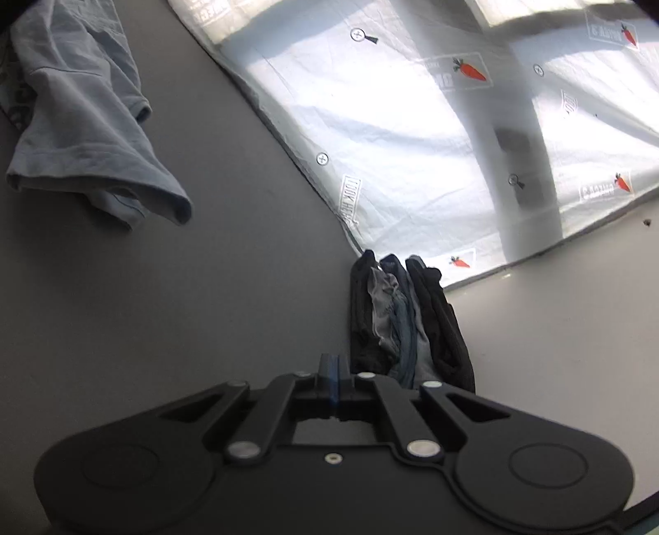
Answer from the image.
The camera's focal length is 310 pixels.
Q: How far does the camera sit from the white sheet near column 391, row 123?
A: 0.582 m
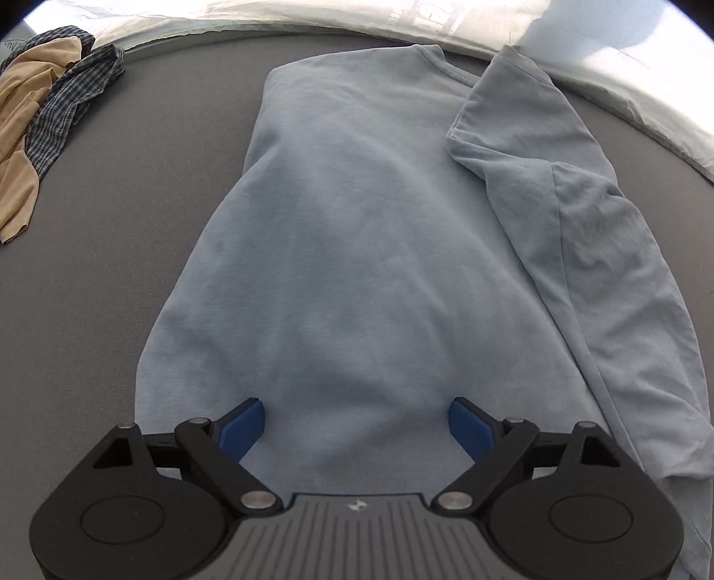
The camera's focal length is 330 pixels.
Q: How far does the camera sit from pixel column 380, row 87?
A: 0.225 m
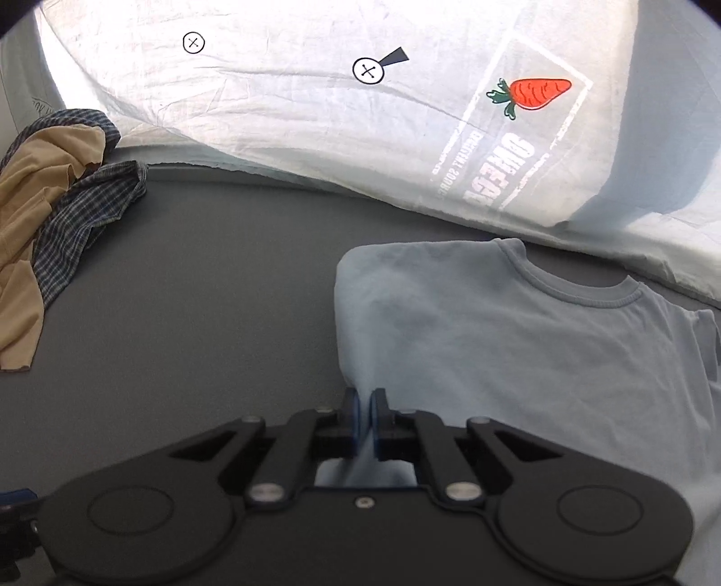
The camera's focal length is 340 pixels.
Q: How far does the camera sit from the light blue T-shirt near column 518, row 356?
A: 0.226 m
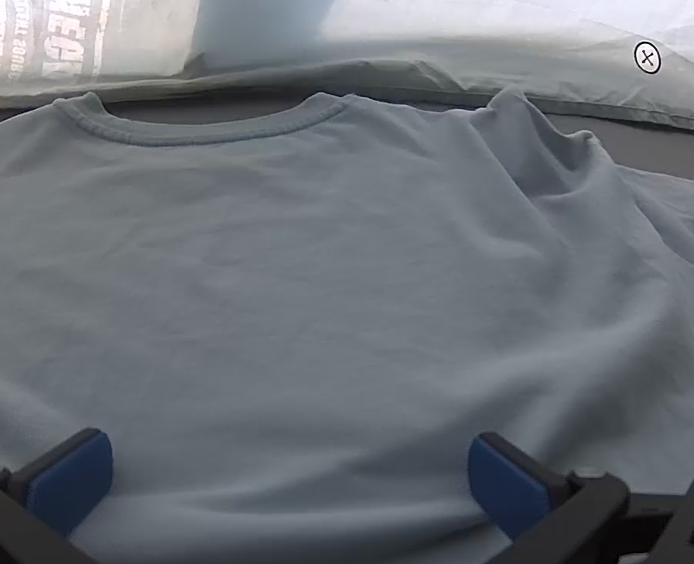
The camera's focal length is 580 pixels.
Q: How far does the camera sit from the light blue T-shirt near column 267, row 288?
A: 0.216 m
